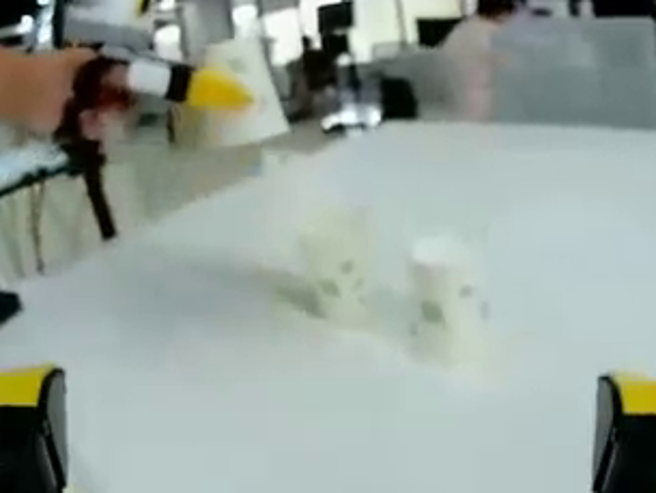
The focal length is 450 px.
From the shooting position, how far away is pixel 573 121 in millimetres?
949

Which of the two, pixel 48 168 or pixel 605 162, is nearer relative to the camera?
pixel 48 168

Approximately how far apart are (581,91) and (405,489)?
1011 millimetres

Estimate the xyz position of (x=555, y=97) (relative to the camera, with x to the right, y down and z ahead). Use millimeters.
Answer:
(554, -341, 962)

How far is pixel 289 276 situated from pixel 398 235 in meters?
0.150

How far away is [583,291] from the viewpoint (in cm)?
37.8

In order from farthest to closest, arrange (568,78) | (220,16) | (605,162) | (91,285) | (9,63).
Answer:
(220,16), (568,78), (605,162), (91,285), (9,63)

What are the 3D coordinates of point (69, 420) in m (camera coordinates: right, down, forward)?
(-0.207, 0.151, 0.312)

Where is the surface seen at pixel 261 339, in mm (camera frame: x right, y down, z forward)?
(-59, 85, 405)

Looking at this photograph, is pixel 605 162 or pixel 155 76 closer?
pixel 155 76

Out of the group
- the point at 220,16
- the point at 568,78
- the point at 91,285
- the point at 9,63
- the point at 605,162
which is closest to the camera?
the point at 9,63

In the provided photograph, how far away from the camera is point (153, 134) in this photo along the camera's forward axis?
583.7 cm

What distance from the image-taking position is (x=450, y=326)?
0.321 m

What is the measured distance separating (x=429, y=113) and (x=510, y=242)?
1.760 m

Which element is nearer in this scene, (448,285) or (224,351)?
(448,285)

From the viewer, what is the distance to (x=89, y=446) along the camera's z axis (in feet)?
0.943

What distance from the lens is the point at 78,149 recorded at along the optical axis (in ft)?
2.375

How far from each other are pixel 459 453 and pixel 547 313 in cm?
16.8

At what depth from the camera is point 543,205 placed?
0.567 metres

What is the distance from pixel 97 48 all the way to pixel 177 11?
5.696 meters

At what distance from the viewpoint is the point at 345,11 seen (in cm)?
436.0

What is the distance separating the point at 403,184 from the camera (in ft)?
2.437

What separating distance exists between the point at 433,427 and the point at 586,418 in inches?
4.05
